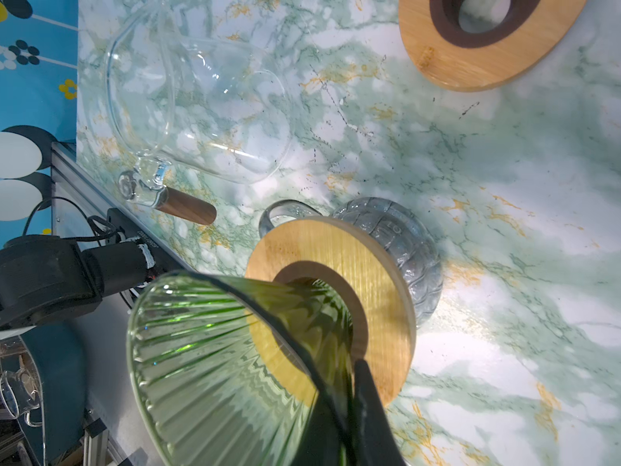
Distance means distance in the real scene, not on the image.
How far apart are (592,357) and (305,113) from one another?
0.910ft

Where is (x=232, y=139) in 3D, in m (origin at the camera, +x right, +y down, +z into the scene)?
(-0.083, -0.096, 0.296)

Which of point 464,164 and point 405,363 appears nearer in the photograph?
point 405,363

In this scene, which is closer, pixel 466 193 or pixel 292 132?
pixel 466 193

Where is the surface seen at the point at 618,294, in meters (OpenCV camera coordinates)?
(0.191, 0.037, 0.138)

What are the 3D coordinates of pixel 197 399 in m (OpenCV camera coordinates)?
(-0.049, 0.069, 0.124)

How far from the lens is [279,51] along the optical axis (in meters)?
0.24

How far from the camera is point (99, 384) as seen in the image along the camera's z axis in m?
0.62

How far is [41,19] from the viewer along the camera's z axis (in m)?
0.46

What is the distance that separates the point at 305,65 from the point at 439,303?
22.4 cm

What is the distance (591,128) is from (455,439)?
24.4 centimetres

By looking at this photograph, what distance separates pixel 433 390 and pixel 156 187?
27.6 cm

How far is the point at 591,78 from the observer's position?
129 mm

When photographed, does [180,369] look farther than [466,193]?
No

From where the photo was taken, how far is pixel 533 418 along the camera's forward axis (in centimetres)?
17.6

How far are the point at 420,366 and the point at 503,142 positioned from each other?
18.0 centimetres

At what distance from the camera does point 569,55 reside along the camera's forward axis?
13.3 cm

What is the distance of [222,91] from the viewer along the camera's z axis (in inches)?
11.44

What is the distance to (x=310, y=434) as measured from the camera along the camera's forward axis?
6.1 cm

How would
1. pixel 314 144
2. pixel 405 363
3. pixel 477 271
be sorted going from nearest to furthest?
1. pixel 405 363
2. pixel 477 271
3. pixel 314 144

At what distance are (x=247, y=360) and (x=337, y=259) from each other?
0.221 ft

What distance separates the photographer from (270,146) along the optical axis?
0.27m

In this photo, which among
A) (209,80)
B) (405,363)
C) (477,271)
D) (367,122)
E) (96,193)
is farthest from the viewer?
(96,193)
